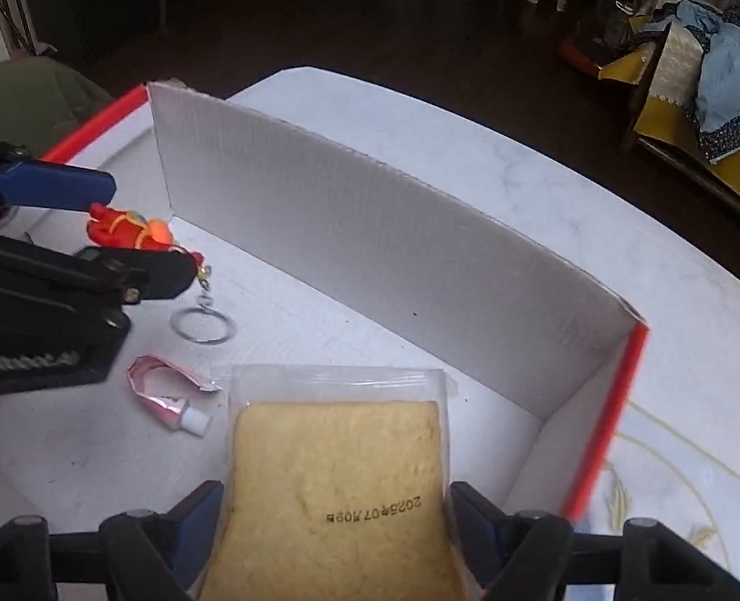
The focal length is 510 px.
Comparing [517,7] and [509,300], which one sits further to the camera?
[517,7]

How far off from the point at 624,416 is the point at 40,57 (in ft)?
2.16

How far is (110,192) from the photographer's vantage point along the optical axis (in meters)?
0.20

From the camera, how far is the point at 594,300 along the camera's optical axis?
0.651 feet

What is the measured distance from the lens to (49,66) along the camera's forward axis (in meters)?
0.46

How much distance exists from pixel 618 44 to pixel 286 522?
255.0 cm

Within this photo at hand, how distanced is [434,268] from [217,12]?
234.3 centimetres

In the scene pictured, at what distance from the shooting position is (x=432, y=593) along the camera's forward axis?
112 mm

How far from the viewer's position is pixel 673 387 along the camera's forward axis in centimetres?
30.3

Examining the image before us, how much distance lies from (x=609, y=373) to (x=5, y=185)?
0.25m

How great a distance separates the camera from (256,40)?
1882mm

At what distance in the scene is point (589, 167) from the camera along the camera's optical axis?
62.85 inches

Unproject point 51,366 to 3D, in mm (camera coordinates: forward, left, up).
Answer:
(103, 74, -13)

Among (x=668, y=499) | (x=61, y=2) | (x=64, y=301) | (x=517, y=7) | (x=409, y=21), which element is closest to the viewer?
(x=64, y=301)

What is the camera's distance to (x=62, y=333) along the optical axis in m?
0.10

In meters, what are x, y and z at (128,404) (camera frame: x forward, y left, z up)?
(0.256, 0.132, -0.054)

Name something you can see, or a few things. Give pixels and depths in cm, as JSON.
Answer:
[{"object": "keychain", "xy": [130, 232], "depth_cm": 18.5}, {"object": "small pink tube", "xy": [167, 410], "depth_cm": 24.8}]

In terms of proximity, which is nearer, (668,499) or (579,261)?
(668,499)
